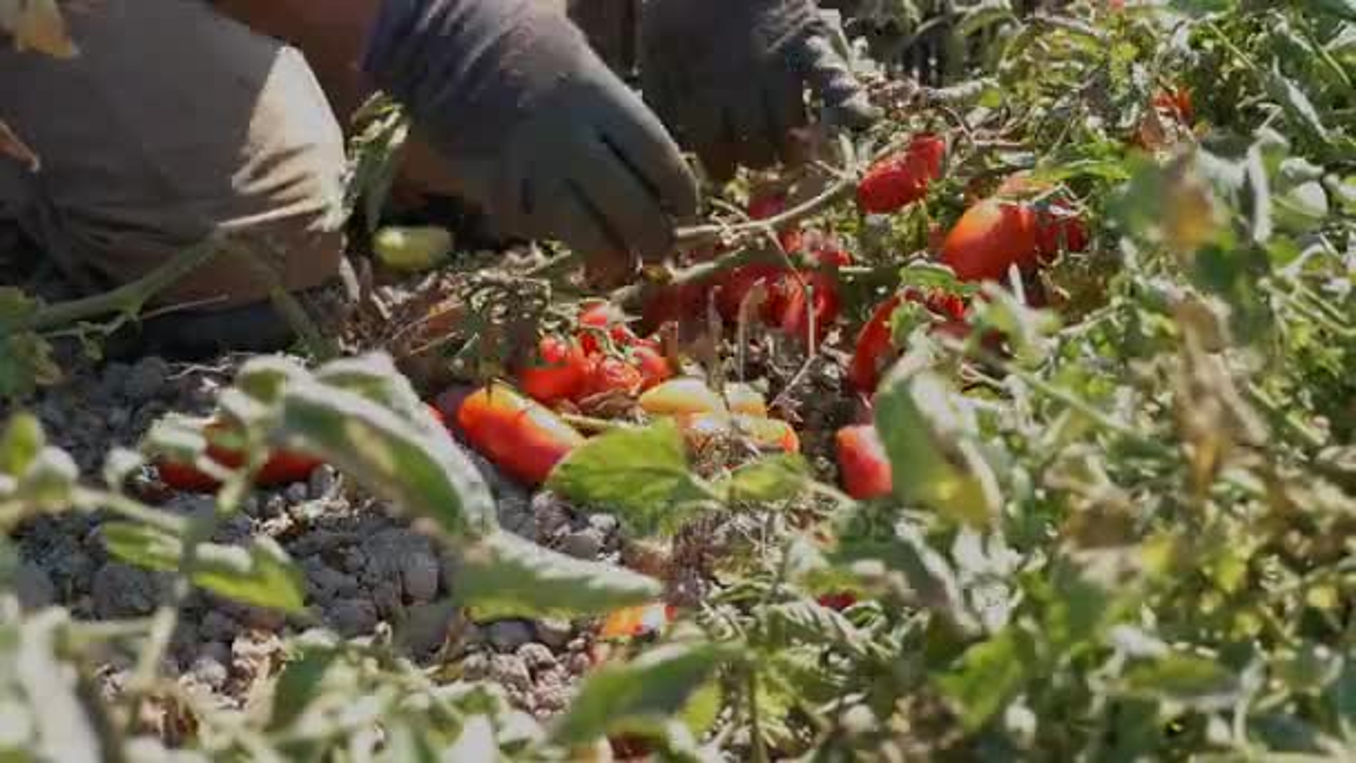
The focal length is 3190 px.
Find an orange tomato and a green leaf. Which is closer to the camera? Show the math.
Orange tomato: at (516, 431), depth ≈ 165.3 cm
Green leaf: at (389, 456), depth ≈ 107.0 cm
Depths: 107.0 < 165.3
Answer: green leaf
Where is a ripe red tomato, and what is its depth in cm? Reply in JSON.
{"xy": [233, 460], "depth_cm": 162.1}
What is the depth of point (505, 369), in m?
1.700
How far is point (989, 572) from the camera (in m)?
1.142
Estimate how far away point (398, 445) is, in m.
1.067
